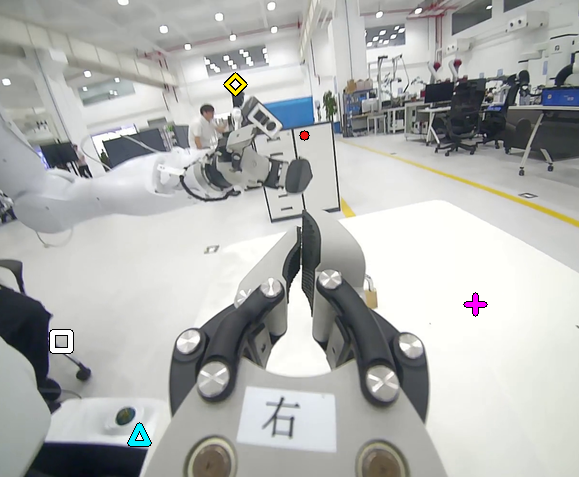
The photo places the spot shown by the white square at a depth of 1.48 m.
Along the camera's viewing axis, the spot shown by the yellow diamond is 6.24 m out.
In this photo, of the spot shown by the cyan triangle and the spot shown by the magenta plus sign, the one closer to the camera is the spot shown by the magenta plus sign.
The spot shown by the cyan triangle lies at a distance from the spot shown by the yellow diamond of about 7.62 m.
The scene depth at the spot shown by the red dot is 2.05 m.
